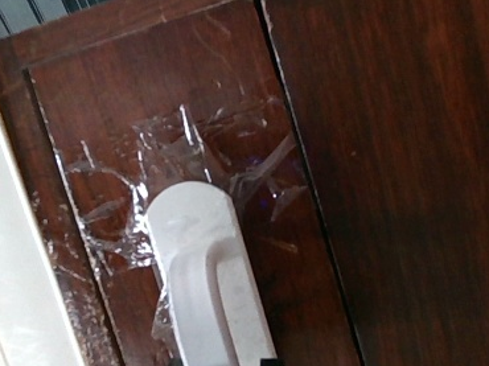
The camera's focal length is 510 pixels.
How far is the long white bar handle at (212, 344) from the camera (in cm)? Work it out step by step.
Real span ≈ 2.9 cm
Edges: (180, 354), (267, 329)
Span in the image = √((267 - 180)² + (354 - 329)²) = 91 px
Distance from the camera = focal length × real span / span in the image = 510 × 2.9 / 91 = 16.3 cm
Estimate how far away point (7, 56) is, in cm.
17.2
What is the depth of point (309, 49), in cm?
16.7
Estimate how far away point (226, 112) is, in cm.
17.2
